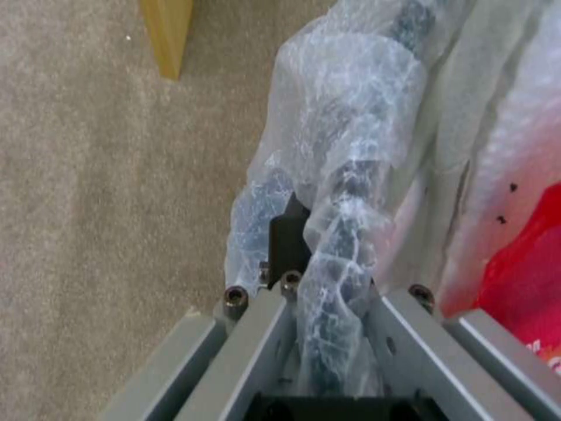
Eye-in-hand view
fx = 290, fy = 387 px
**depth from camera for the spot at (125, 31)**
Close to 16.0 inches.

**depth from camera for the spot at (89, 151)**
Close to 14.5 inches.

**depth from camera for the spot at (54, 196)**
Close to 13.8 inches.

**depth from camera for the spot at (64, 124)**
Close to 14.6 inches.

**depth from camera for the spot at (156, 186)**
Close to 14.7 inches.

**depth from camera for the spot at (54, 287)**
Close to 13.2 inches.

**What is the depth value of the spot at (204, 266)?**
The camera is 14.3 inches from the spot at (204, 266).

**Tell me how far it is between the spot at (156, 186) and the spot at (89, 151).**
It's about 3.7 inches.

